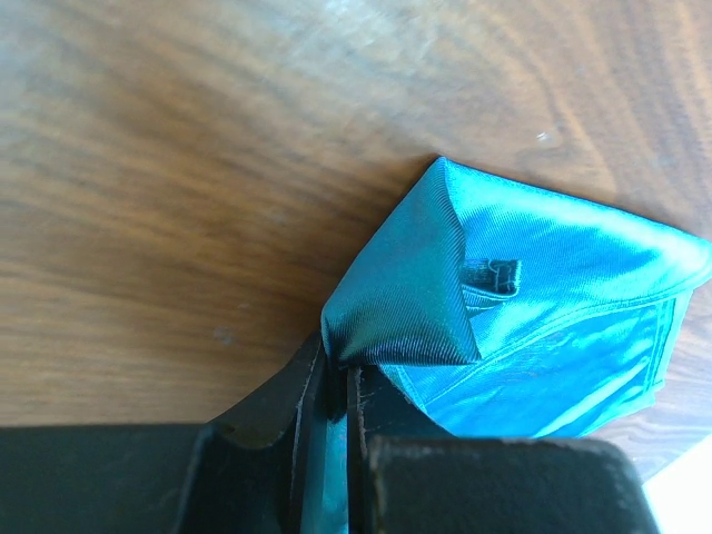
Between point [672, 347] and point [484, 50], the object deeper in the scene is point [672, 347].
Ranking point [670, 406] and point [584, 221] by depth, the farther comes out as point [670, 406].
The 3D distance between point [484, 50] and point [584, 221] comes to 0.082 meters.
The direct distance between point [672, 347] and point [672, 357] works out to 0.038 meters.
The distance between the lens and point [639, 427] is 0.371 meters.
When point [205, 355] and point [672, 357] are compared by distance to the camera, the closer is point [205, 355].
